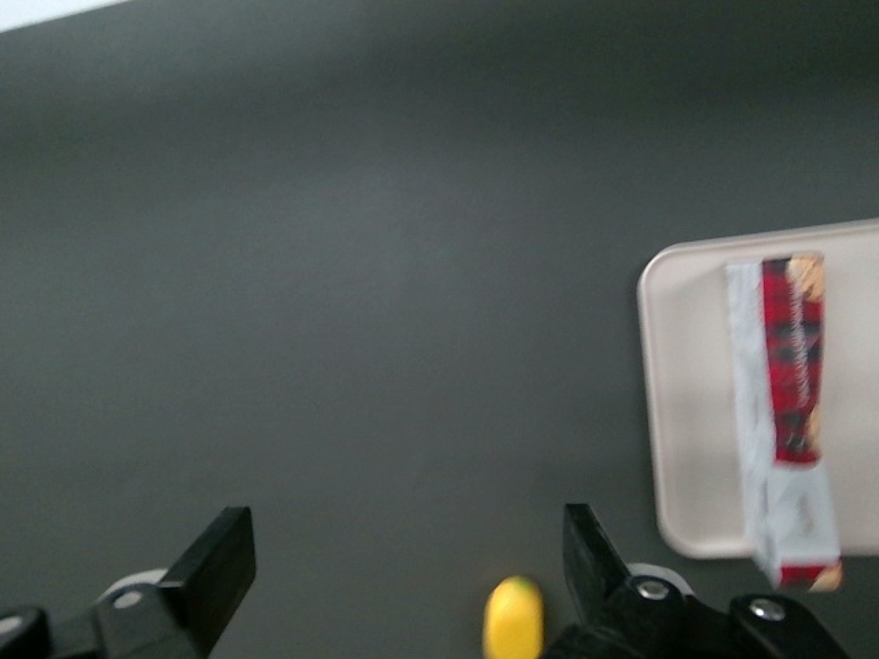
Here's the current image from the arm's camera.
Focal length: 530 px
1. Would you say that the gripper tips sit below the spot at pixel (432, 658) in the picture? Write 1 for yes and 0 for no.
0
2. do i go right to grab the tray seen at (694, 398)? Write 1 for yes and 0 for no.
1
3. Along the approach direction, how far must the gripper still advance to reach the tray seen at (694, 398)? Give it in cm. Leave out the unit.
28.1
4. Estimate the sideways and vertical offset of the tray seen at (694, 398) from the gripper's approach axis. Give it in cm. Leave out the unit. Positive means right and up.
(22.6, -4.8)
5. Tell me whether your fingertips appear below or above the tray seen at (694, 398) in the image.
below
